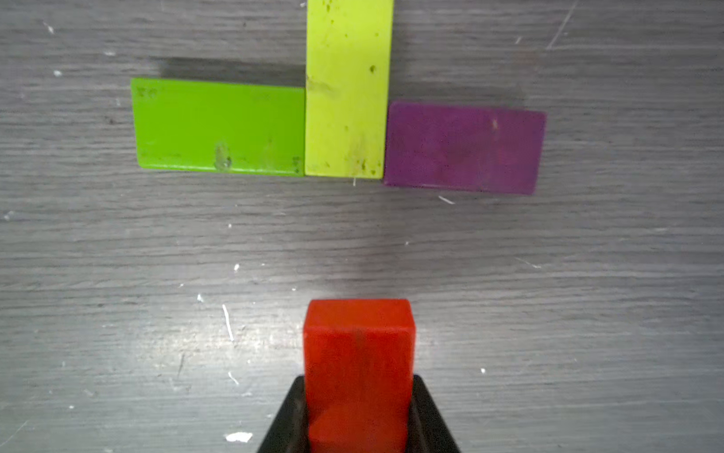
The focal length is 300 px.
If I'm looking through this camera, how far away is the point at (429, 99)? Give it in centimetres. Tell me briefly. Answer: Relative to the camera, the point at (429, 99) sits at a depth of 11.3 centimetres.
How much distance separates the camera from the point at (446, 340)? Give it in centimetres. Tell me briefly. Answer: The distance from the camera to the point at (446, 340) is 13.5 centimetres.
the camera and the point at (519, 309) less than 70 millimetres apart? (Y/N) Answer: N
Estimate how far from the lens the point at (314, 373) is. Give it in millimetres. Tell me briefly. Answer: From the lens, the point at (314, 373) is about 75 millimetres away.
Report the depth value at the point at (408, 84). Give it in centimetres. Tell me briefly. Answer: The estimated depth of the point at (408, 84) from the camera is 11.2 centimetres.
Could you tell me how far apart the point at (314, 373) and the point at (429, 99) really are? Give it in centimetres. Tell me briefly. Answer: The distance separating the point at (314, 373) and the point at (429, 99) is roughly 9.6 centimetres.
